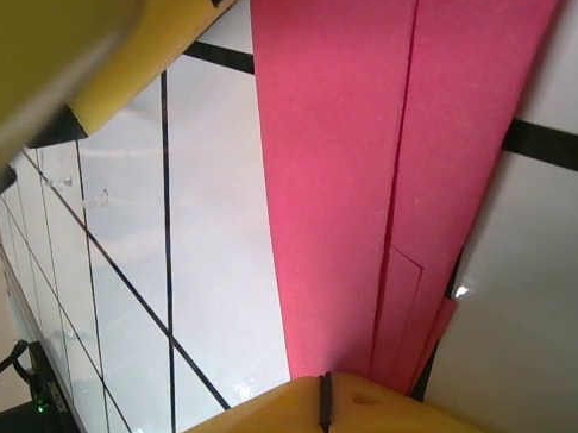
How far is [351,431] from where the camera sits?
0.220 feet

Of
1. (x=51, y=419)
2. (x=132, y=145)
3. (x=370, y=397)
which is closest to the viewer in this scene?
(x=370, y=397)

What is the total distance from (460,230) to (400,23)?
0.030 meters

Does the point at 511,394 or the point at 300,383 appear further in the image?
the point at 300,383

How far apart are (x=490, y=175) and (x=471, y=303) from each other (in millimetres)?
19

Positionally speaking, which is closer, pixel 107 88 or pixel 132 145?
pixel 107 88

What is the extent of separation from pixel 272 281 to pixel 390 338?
0.037m

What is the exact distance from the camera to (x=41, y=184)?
0.320 meters

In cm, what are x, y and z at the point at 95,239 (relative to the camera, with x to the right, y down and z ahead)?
(-9.3, 1.1, 23.1)

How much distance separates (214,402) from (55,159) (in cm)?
18.5

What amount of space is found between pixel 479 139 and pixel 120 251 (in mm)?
173

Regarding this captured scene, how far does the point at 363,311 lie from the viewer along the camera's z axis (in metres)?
0.081

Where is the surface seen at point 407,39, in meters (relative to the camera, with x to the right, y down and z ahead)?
(0.016, -0.024, 0.064)

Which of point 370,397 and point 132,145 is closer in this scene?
point 370,397

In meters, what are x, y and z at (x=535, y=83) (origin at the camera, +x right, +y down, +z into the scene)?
(0.029, -0.016, 0.054)

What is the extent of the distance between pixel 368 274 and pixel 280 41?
44 mm

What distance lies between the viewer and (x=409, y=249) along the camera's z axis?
7.1cm

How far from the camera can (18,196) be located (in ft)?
1.367

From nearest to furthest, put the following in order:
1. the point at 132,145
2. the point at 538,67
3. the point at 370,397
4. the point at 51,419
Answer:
the point at 538,67
the point at 370,397
the point at 132,145
the point at 51,419

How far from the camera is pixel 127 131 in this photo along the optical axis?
16.7cm

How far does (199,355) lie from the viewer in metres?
0.154

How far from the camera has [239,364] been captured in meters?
0.131

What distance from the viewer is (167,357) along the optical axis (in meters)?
0.180
